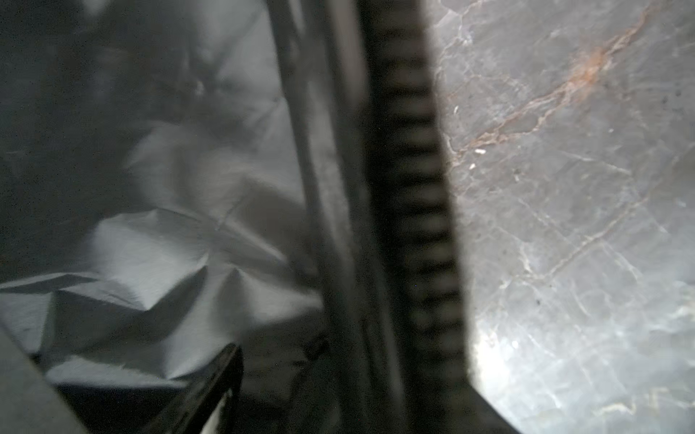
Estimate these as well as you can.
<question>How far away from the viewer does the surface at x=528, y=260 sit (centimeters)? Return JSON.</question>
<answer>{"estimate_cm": 11.3}</answer>
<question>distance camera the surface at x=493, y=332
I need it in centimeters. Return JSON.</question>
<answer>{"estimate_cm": 11.8}</answer>
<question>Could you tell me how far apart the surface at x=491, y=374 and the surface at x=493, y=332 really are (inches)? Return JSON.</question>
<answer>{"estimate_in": 0.8}</answer>
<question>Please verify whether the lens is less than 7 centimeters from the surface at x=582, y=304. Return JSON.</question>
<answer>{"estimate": false}</answer>
